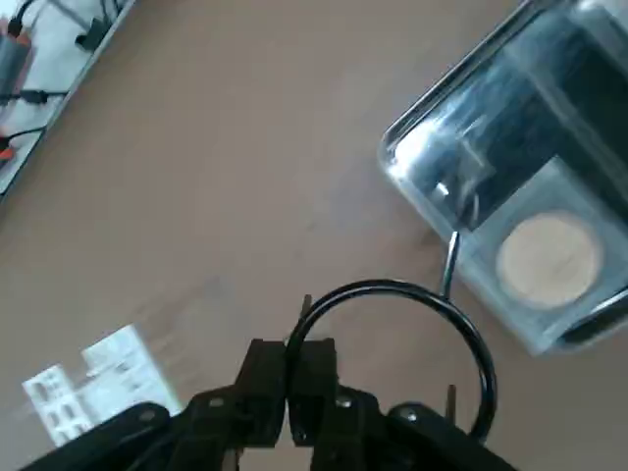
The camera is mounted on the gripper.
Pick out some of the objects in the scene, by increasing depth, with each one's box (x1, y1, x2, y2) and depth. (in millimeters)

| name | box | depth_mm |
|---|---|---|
| clear plastic container | [380, 1, 628, 353] | 327 |
| round beige disc | [496, 211, 603, 309] | 336 |
| white plastic part | [23, 365, 93, 446] | 462 |
| white plastic part | [80, 325, 182, 422] | 539 |

